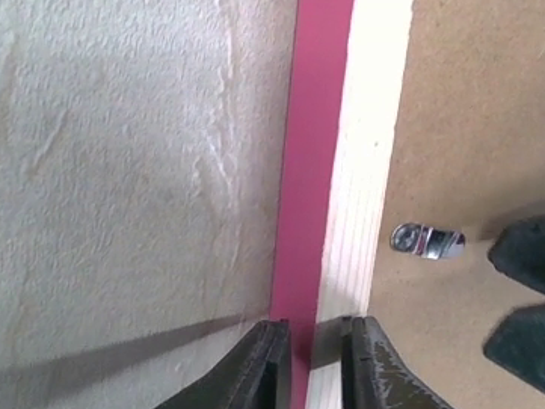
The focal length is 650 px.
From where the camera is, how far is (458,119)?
15.5 cm

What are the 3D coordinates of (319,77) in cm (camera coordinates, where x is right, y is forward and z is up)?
(1.0, 13.0, 2.5)

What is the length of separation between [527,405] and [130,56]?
18.8 centimetres

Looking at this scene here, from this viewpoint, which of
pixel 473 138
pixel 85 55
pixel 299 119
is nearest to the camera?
pixel 85 55

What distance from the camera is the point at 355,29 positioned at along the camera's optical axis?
0.12 m

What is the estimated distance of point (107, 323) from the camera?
13.9 cm

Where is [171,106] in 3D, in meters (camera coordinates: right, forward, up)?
(-0.019, 0.129, 0.019)

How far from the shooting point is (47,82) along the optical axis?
0.381 feet

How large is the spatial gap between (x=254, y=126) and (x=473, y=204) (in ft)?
0.22

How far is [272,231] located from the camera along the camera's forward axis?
15.1 centimetres

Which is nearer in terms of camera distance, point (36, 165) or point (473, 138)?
point (36, 165)

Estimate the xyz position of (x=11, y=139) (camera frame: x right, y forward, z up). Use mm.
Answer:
(-44, 117, 11)

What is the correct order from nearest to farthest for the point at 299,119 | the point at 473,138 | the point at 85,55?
the point at 85,55
the point at 299,119
the point at 473,138

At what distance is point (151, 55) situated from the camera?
0.12 metres

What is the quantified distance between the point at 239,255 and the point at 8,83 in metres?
0.06

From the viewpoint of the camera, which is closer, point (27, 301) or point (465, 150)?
point (27, 301)

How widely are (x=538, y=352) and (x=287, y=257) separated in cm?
5.8

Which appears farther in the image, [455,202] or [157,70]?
[455,202]

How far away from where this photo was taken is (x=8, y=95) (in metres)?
0.11

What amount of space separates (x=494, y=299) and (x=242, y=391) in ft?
0.39

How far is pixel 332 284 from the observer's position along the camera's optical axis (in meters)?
0.14

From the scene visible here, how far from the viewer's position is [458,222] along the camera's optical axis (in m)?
0.17

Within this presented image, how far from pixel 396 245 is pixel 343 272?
0.077 feet
